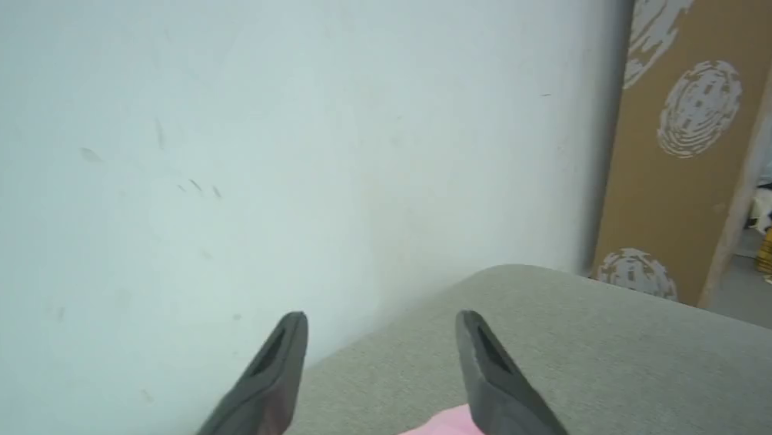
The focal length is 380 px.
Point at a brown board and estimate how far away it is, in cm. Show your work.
Location: (682, 153)
Endpoints: (618, 117), (762, 155)
Size in the image = √((762 − 618)² + (155 − 117)²) = 149 px
Real size ≈ 28.5 cm
Distance = focal length × real size ÷ size in the image = 380 × 28.5 ÷ 149 = 72.7 cm
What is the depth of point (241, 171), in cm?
42.7
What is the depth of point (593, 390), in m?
0.327
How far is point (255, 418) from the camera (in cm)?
7.2
